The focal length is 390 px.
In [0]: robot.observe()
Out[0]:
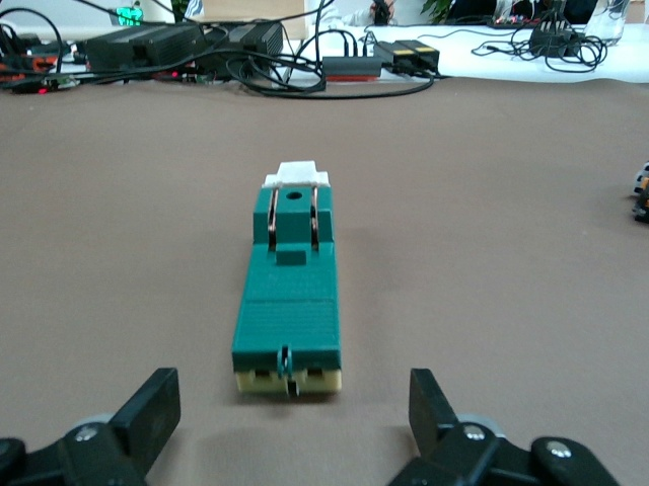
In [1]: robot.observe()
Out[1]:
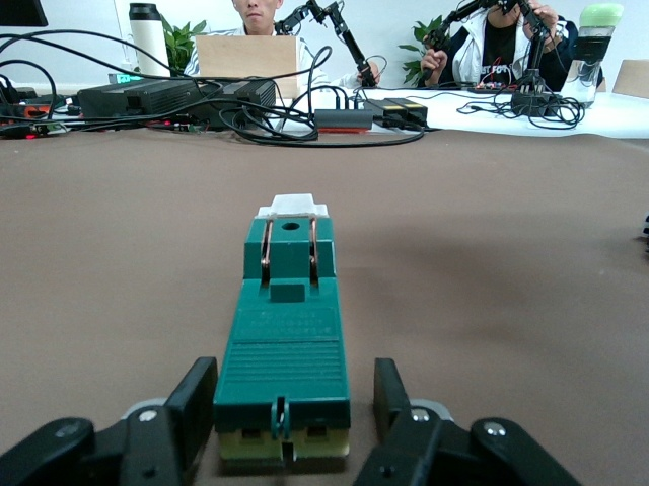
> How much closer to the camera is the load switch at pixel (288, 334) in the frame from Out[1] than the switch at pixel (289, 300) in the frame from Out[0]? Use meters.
0.026 m
